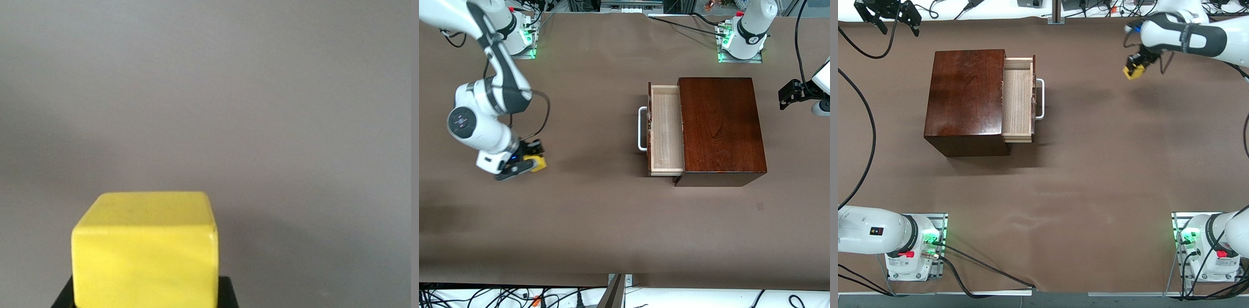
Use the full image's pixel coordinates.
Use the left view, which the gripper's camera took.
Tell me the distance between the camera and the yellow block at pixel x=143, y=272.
approximately 0.130 m
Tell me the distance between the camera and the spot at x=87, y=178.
approximately 0.300 m
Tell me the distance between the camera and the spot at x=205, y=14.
approximately 0.277 m
